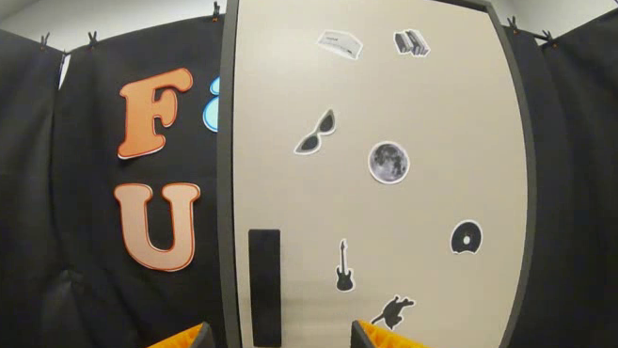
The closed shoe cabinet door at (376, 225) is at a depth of 298 millimetres.
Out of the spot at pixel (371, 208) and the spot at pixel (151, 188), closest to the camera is the spot at pixel (371, 208).
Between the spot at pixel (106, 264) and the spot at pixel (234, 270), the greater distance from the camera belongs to the spot at pixel (106, 264).
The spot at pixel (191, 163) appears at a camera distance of 823 millimetres.
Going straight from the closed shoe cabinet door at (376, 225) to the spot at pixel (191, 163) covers 665 millimetres.
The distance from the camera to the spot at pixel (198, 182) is 813 millimetres.
